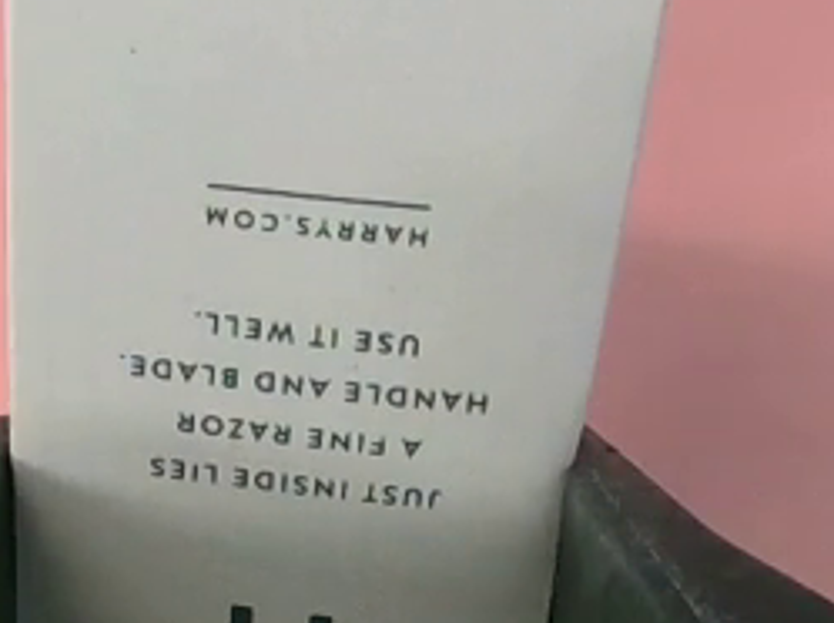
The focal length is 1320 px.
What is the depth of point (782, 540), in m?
0.229
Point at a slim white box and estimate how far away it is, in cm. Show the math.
Pixel: (339, 165)
Edge pixels: (11, 227), (621, 227)
Span in the image = 621 - 11 = 610 px
Actual span ≈ 5.5 cm
Distance from the camera = focal length * actual span / span in the image = 1320 * 5.5 / 610 = 11.9 cm
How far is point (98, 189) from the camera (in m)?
0.119
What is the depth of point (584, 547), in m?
0.117
